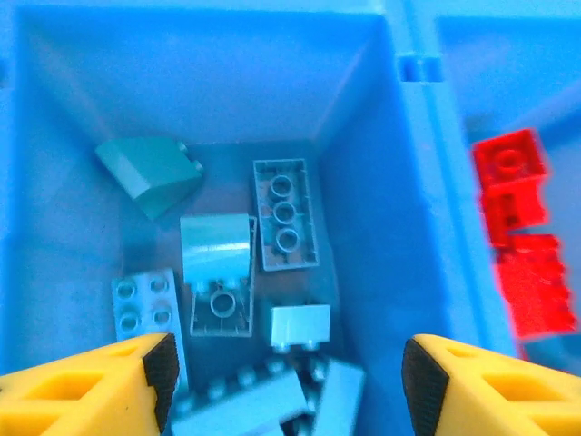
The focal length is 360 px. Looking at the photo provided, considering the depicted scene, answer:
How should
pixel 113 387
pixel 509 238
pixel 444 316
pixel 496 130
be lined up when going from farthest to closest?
pixel 496 130 > pixel 509 238 > pixel 444 316 > pixel 113 387

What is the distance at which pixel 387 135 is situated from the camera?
0.15 m

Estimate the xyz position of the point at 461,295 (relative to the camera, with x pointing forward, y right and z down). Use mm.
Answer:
(121, 60, 26)

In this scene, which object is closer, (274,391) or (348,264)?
(274,391)

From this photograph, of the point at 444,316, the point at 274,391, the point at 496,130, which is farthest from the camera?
the point at 496,130

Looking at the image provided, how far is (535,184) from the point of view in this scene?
0.21m

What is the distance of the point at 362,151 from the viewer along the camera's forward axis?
0.570ft

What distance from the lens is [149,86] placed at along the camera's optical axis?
0.16 meters

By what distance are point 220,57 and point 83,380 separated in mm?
128

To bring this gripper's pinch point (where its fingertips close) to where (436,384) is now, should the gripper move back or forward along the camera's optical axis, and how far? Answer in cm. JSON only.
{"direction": "back", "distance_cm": 1.8}

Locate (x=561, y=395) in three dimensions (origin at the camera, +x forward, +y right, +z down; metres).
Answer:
(0.061, 0.048, 0.031)

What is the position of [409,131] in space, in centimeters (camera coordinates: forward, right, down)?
(13.4, 4.6, -3.3)

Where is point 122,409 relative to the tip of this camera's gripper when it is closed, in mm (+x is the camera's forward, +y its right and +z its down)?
(-28, -31, 0)

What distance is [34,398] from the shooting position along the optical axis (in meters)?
0.06

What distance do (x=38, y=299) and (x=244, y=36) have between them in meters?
0.12

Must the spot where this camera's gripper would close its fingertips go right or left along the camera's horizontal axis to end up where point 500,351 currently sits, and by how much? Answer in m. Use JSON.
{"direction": "right", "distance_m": 0.070}

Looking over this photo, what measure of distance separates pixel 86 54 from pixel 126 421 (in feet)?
0.43

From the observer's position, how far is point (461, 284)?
0.399 ft

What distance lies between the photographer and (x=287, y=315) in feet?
0.60

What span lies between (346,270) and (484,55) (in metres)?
0.13

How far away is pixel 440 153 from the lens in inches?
5.25

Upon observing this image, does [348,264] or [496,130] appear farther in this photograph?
[496,130]

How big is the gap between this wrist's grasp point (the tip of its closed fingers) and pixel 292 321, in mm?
91

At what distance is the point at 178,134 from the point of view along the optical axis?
0.20 meters

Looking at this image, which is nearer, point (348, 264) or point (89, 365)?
point (89, 365)

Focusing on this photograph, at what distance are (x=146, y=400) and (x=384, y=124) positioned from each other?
0.13 m

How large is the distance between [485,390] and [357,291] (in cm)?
13.1
